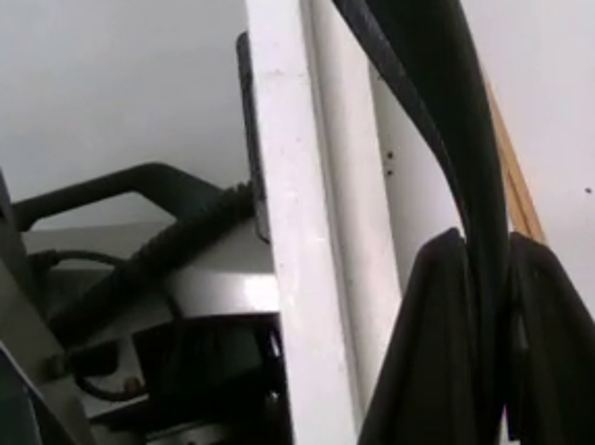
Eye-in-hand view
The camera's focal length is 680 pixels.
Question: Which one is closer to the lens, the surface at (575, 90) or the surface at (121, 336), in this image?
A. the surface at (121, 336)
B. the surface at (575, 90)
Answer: B.

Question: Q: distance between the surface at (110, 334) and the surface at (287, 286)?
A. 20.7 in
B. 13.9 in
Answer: B.

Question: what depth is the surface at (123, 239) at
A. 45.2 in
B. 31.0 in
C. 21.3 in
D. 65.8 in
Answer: C.

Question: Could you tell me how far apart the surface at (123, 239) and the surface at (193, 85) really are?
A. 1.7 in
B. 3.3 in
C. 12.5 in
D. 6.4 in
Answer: C.

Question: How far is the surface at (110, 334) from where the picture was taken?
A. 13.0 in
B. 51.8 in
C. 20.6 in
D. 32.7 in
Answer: C.

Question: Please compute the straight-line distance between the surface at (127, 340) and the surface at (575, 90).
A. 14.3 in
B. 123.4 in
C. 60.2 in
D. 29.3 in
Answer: A.

